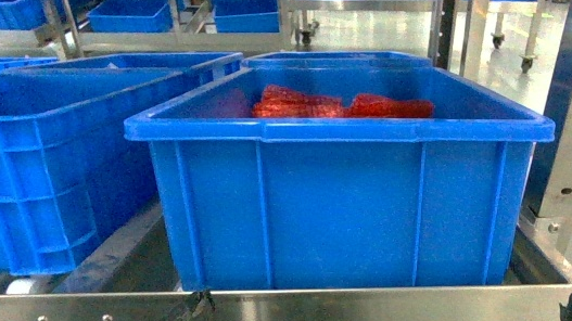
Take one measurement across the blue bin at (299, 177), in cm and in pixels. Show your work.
Real size ≈ 30.5 cm
Opposite edges: (157, 180), (525, 174)
Apparent size = √((525 - 157)² + (180 - 174)²) = 368 px
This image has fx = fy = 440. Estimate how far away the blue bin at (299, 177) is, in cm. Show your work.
Depth = focal length · real size / apparent size = 440 · 30.5 / 368 = 36.5 cm
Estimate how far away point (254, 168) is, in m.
0.352
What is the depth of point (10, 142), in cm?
38.3
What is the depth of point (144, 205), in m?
0.565
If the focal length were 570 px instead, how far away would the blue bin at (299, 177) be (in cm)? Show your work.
Depth = focal length · real size / apparent size = 570 · 30.5 / 368 = 47.2 cm
